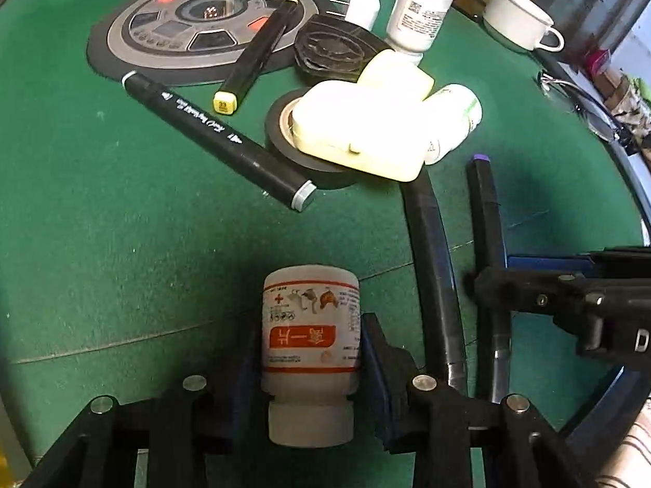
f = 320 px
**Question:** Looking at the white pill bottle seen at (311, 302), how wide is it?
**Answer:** 30 millimetres

